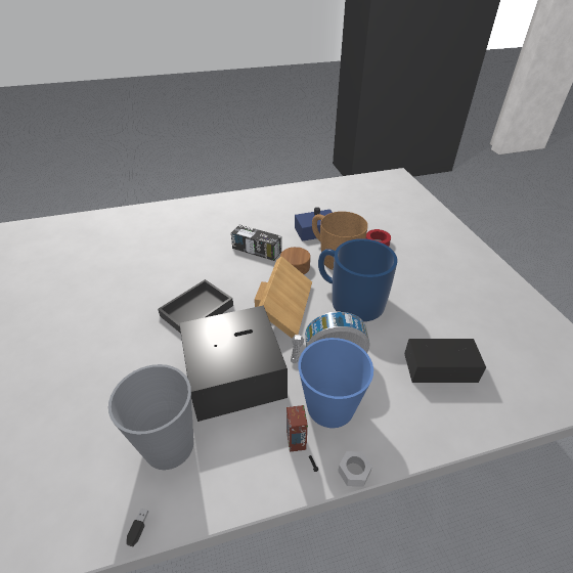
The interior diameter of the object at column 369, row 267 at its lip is 8.3 centimetres.
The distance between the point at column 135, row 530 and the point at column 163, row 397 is 13.5 centimetres.
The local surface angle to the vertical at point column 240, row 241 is 1°.
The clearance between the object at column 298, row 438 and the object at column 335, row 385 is 1.1 centimetres.
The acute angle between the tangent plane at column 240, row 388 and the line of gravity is 0°.
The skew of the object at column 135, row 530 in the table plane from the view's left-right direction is 77°.
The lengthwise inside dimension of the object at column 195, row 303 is 8.8 centimetres.
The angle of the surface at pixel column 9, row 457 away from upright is 90°.
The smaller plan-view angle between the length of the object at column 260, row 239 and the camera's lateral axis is 26°.
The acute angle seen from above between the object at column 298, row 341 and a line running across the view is 80°.
